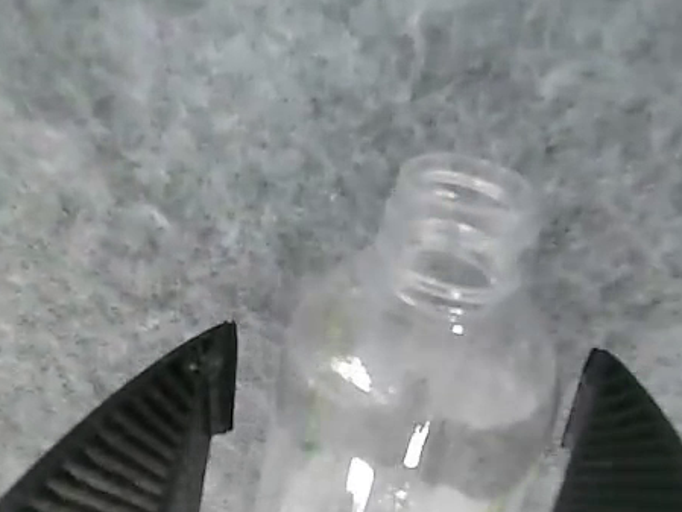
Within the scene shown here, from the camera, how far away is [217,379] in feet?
0.372

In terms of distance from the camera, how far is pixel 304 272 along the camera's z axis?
123mm

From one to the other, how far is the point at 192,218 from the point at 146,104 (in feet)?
0.070

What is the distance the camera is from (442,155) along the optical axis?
0.111 m

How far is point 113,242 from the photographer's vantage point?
0.123 meters

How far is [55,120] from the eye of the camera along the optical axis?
112mm

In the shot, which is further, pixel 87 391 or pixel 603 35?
pixel 87 391

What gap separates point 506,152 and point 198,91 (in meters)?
0.050

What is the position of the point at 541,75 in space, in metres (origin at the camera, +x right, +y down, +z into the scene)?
(0.030, -0.027, 0.104)

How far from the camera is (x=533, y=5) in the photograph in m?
0.099

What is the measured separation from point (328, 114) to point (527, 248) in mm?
40

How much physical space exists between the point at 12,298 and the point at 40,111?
0.131 feet

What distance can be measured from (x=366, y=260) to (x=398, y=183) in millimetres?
14

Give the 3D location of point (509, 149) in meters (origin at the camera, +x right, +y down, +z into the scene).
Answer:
(0.027, -0.017, 0.110)

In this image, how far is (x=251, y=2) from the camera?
0.332 ft

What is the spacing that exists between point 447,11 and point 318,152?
0.096 feet

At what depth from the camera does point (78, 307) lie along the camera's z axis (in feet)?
0.429

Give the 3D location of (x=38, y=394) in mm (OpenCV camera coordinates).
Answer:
(-63, 29, 142)

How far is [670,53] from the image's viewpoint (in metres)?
0.102
